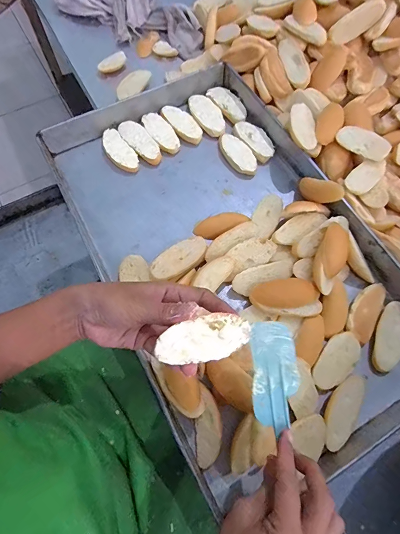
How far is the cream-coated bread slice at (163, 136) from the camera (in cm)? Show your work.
Opposite edges: (148, 113), (177, 152)
Real size ≈ 8.7 cm
Size in the image = √((177 - 148)² + (152 - 113)²) = 49 px
Focal length ≈ 320 px
Depth = focal length · real size / size in the image = 320 · 8.7 / 49 = 56.8 cm
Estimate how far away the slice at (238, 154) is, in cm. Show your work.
Opposite edges: (219, 137), (255, 173)
Real size ≈ 8.6 cm
Size in the image = √((255 - 219)² + (173 - 137)²) = 51 px
Depth = focal length · real size / size in the image = 320 · 8.6 / 51 = 54.0 cm
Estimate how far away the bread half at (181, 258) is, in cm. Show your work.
Opposite edges: (153, 277), (205, 240)
Real size ≈ 9.3 cm
Size in the image = √((205 - 153)² + (277 - 240)²) = 64 px
Depth = focal length · real size / size in the image = 320 · 9.3 / 64 = 46.5 cm
